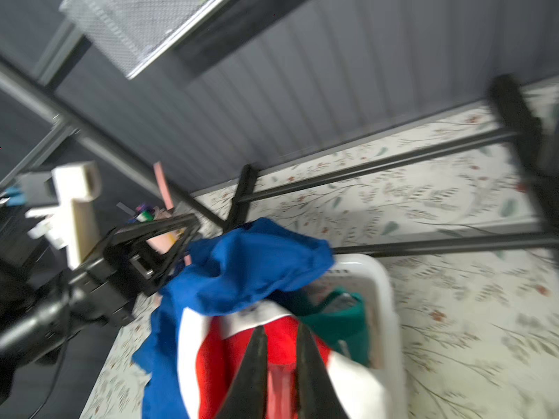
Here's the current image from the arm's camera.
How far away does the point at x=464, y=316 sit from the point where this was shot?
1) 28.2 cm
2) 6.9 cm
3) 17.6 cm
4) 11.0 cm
1

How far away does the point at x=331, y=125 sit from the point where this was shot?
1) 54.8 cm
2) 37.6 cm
1

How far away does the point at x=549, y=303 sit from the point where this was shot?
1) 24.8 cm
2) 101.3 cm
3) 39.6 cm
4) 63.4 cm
1

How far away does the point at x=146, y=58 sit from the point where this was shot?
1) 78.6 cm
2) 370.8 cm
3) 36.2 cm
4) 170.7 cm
3

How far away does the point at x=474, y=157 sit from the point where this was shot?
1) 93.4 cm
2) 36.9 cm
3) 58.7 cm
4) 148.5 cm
2

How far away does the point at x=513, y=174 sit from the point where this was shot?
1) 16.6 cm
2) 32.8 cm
2

